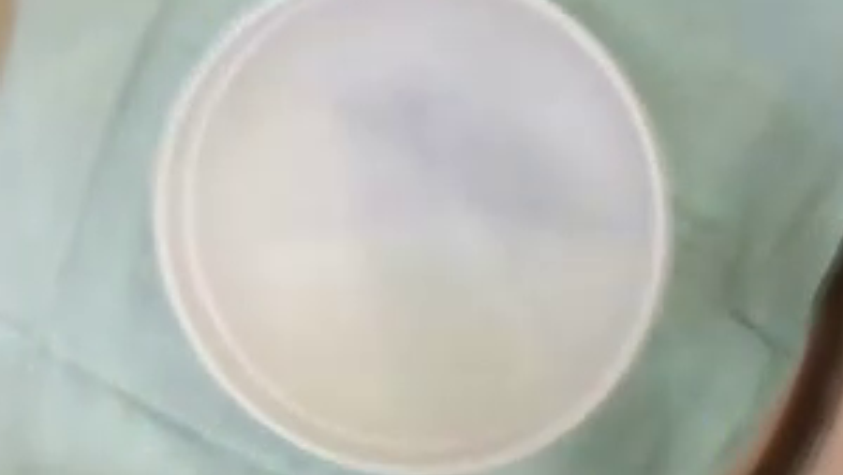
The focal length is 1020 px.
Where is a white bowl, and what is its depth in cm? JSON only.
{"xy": [411, 212], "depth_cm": 25.7}
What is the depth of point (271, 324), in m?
0.24
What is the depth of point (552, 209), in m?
0.25
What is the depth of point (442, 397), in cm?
24.4
